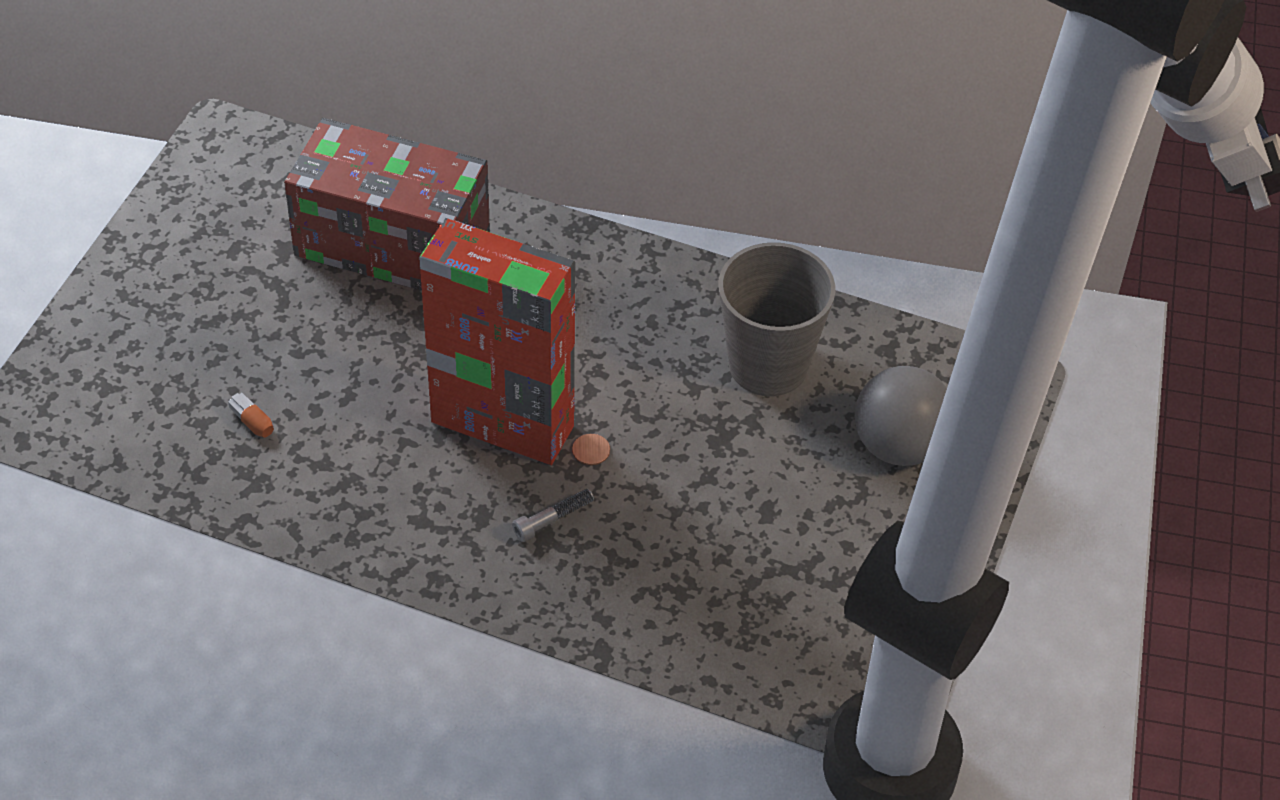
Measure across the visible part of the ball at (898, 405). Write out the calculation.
Physical size ≈ 6.5 cm
Edge pixels: (881, 459), (911, 366)
Apparent size = √((911 − 881)² + (459 − 366)²) = 98 px
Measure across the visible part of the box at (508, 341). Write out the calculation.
Physical size ≈ 9.9 cm
Edge pixels: (425, 341), (574, 341)
Apparent size = 574 − 425 = 149 px
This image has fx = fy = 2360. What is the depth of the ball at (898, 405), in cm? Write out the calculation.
Distance = focal length × physical size ÷ apparent size = 2360 × 6.5 ÷ 98 = 156.5 cm
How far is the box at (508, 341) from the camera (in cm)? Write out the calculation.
Distance = focal length × physical size ÷ apparent size = 2360 × 9.9 ÷ 149 = 156.8 cm
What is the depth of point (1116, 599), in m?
1.53
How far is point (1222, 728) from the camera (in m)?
2.42
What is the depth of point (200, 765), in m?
1.44
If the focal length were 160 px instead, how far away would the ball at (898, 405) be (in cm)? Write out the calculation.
Distance = focal length × physical size ÷ apparent size = 160 × 6.5 ÷ 98 = 10.6 cm
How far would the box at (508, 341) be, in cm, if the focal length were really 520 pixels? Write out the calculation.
Distance = focal length × physical size ÷ apparent size = 520 × 9.9 ÷ 149 = 34.6 cm
